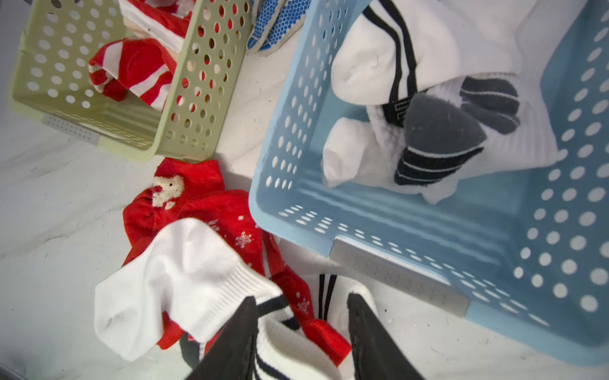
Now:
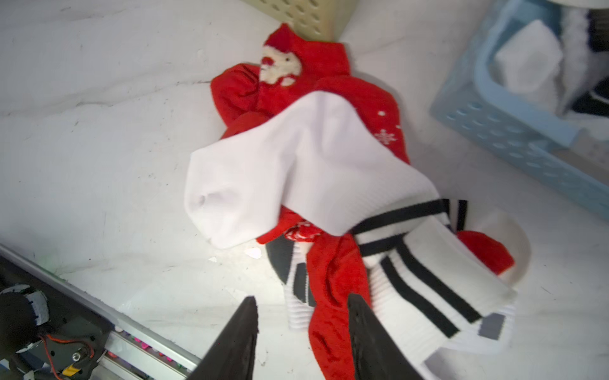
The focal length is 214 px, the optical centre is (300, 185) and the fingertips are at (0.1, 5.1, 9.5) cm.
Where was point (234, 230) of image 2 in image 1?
[135, 344]
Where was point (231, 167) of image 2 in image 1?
[127, 291]
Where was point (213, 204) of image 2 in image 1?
[118, 324]
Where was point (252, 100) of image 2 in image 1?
[152, 221]
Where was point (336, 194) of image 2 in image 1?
[198, 305]
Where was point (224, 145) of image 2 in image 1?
[118, 274]
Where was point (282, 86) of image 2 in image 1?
[165, 210]
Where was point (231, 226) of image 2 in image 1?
[133, 341]
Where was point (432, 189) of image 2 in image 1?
[271, 289]
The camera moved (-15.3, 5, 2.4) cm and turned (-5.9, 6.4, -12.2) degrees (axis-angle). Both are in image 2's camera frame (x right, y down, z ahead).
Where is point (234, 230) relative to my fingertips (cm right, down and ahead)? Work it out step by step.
Match in image 1: (135, 344)
Lens distortion: small
Corrected for the turn = (135, 344) rotated by (5.9, -6.4, 12.2) degrees = (75, 285)
Disparity in x = 75 - 234 = -159 px
Pixels from centre = 75 - 300 = -225 px
Depth = (focal length · move right - pixels from centre · move ahead) / disparity = (214 · (-15.3) - (-225) · 2.4) / (-159) = (-3274.2 - (-540)) / (-159) = -2734.2 / (-159) = 17.2 cm
Right of the camera ≈ -5.3 cm
Down from the camera ≈ 3.4 cm
From the fingertips = (right, down, depth) - fingertips = (-5.3, 3.4, 17.2) - (0.1, 5.1, 9.5) = (-5.4, -1.7, 7.7) cm
If I closed now, would that point be between the fingertips? no
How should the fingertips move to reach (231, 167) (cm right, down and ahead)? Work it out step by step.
Match in image 1: (127, 291)
Lens distortion: small
Corrected for the turn = (127, 291) rotated by (5.9, -6.4, 12.2) degrees = (73, 231)
Disparity in x = 73 - 231 = -158 px
Pixels from centre = 73 - 300 = -227 px
Depth = (focal length · move right - pixels from centre · move ahead) / disparity = (214 · (-15.3) - (-227) · 2.4) / (-158) = (-3274.2 - (-544.8)) / (-158) = -2729.4 / (-158) = 17.3 cm
Right of the camera ≈ -5.6 cm
Down from the camera ≈ -1.3 cm
From the fingertips = (right, down, depth) - fingertips = (-5.6, -1.3, 17.3) - (0.1, 5.1, 9.5) = (-5.7, -6.4, 7.8) cm
If I closed now, would that point be between the fingertips? no
